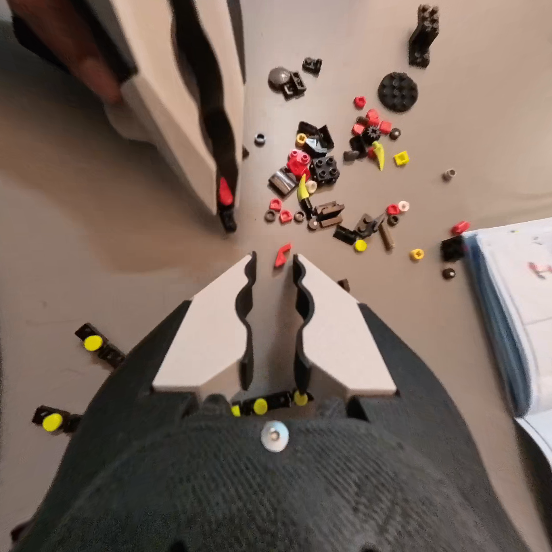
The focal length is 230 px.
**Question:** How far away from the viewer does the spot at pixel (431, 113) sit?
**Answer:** Roughly 18.8 centimeters from the viewpoint.

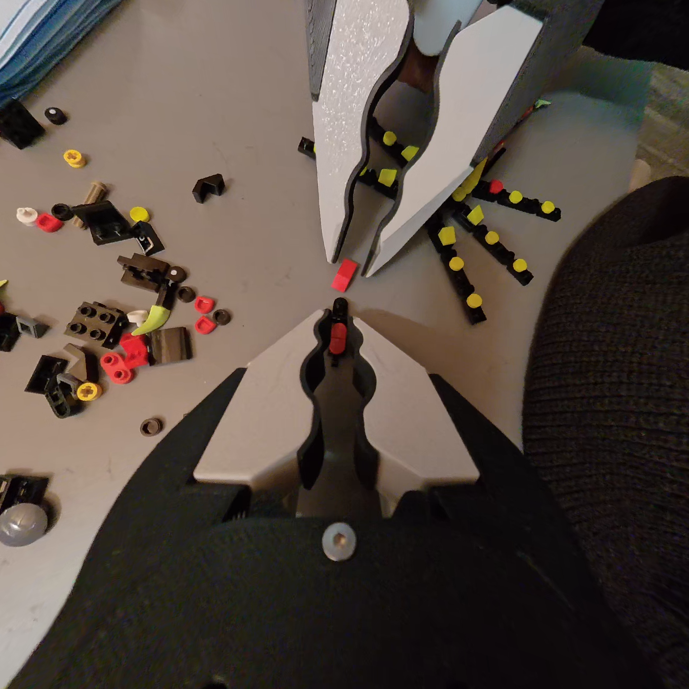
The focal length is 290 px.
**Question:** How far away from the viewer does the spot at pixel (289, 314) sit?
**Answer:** Roughly 15.1 centimeters from the viewpoint.

